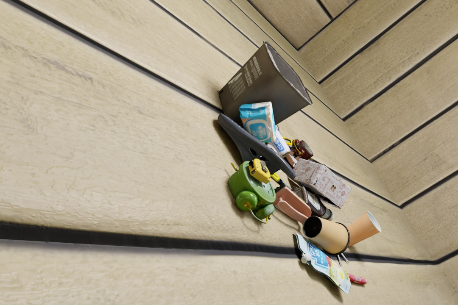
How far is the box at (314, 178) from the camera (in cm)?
131.8
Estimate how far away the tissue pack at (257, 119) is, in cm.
111.8
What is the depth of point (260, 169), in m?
0.89
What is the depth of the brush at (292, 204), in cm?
104.6
